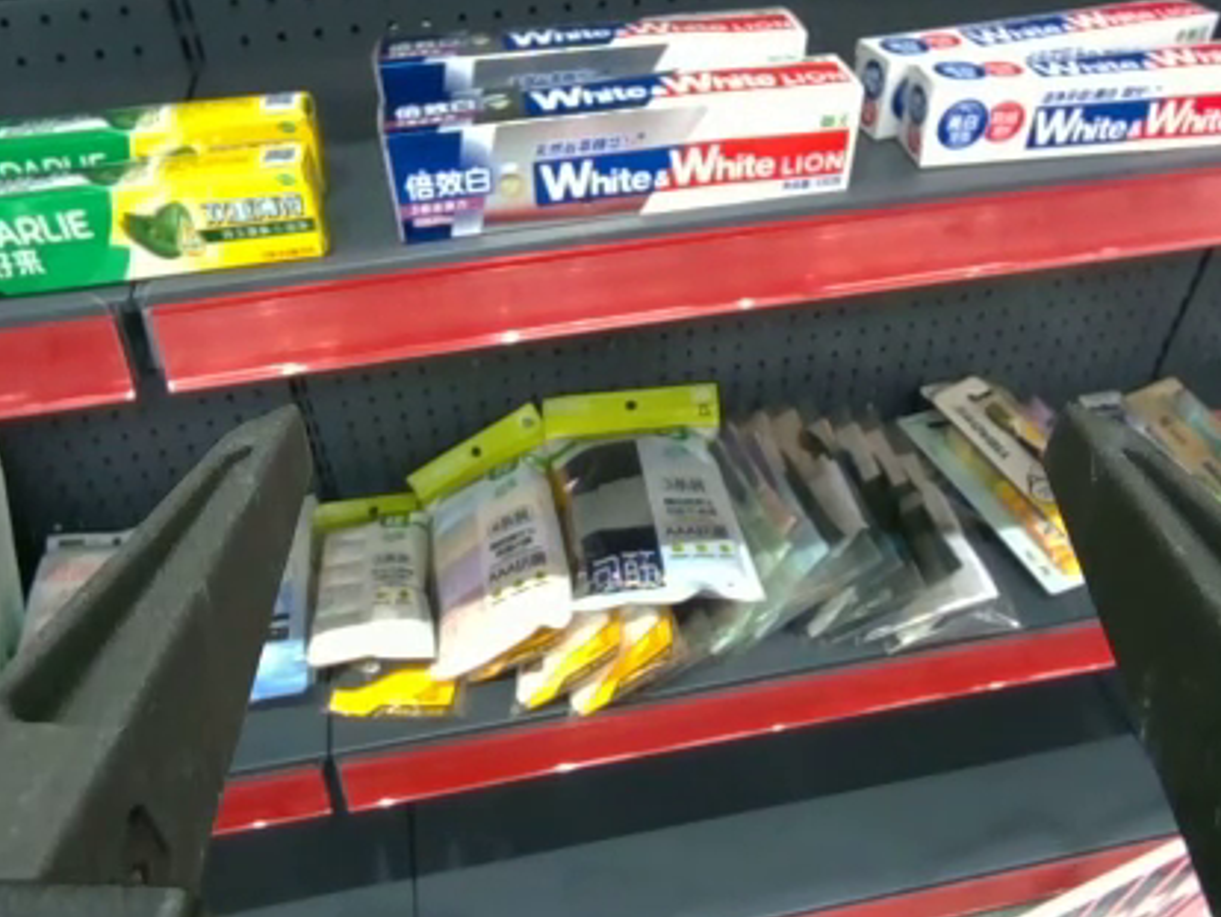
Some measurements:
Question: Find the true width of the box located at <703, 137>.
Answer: Approx. 0.062 meters.

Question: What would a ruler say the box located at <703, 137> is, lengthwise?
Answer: Approx. 0.225 meters.

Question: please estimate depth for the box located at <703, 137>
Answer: Approx. 0.463 meters.

